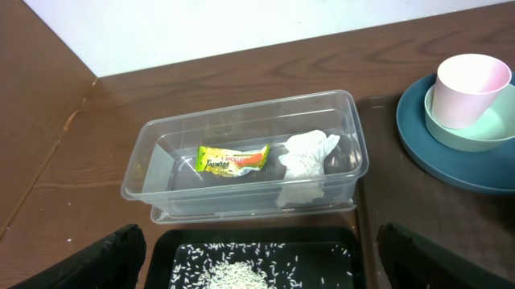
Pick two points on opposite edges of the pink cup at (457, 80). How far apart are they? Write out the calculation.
Real size ≈ 7.6 cm
Edge pixels: (439, 66), (488, 106)
Apparent size = √((488 − 439)² + (106 − 66)²) = 63 px
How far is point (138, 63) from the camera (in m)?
0.688
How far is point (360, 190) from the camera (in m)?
0.367
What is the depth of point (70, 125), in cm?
63.7
